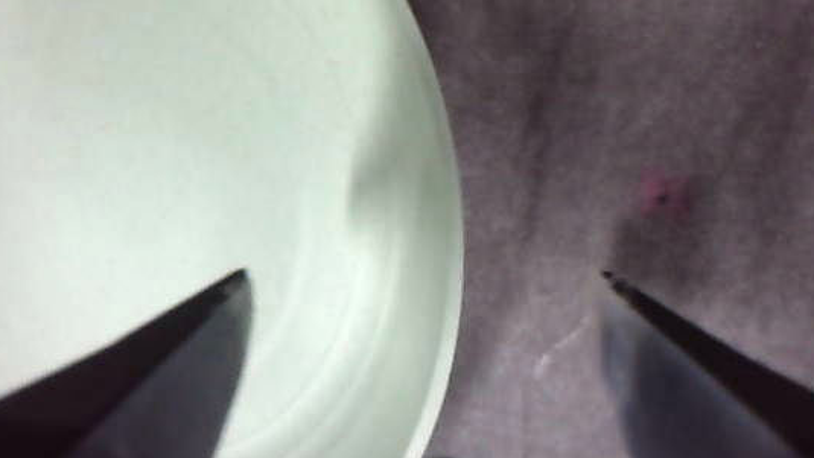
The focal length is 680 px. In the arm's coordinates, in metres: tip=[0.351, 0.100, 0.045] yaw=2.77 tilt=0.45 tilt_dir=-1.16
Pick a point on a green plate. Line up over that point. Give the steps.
Green plate: at (131, 98)
Going straight down, the gripper lands at: (485, 278)
Error right in the picture ≈ -0.091 m
Error up in the picture ≈ 0.041 m
Picture right, in the arm's axes = (cos(yaw), sin(yaw)) = (cos(2.77), sin(2.77)) = (-0.932, 0.363)
Picture up, in the arm's axes = (-sin(yaw), cos(yaw)) = (-0.363, -0.932)
Move = error right × picture right + error up × picture up = -0.091 × (-0.932, 0.363) + 0.041 × (-0.363, -0.932) = (0.070, -0.071) m
Goal = tip + move = (0.351, 0.100) + (0.070, -0.071) = (0.421, 0.029) m
Distance to move = √(0.070² + (-0.071)²) = 0.100 m
Lined up already (within 0.02 m)? 0.100 ≥ 0.02, so no
